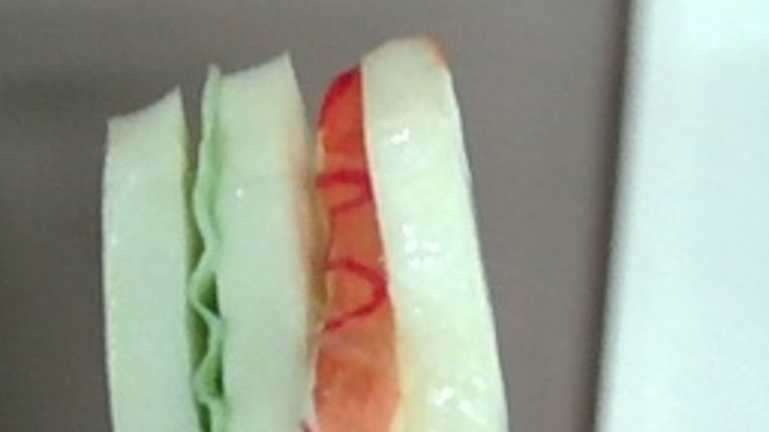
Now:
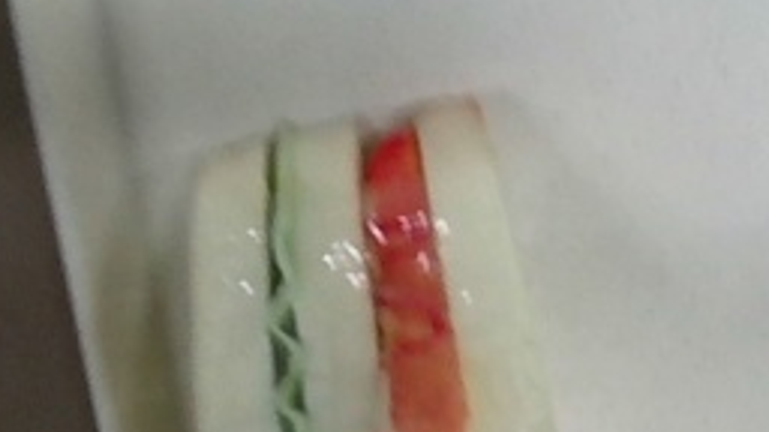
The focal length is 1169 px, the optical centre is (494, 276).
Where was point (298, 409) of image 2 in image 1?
moved
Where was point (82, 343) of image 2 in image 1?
[611, 257]
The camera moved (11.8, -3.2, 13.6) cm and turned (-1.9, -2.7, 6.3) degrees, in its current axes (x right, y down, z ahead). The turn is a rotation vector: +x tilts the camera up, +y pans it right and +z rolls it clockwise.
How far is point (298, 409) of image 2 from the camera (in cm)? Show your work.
Same point in image 1: it moved, so can't triangulate
Depth ≈ 15.9 cm
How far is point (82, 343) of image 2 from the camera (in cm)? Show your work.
Same point in image 1: (611, 257)
Lens distortion: small
With the camera's turn undone = (611, 257) rotated by (1.9, 2.7, -6.3) degrees = (662, 202)
Shift in x = 662 - 82 = 580 px
Pixels from centre = 662 - 494 = 168 px
Depth = (focal length * move right - pixels from centre * move ahead) / shift = (1169 * 11.8 - 168 * 13.6) / 580 = (13794.2 - 2284.8) / 580 = 11509.4 / 580 = 19.8 cm
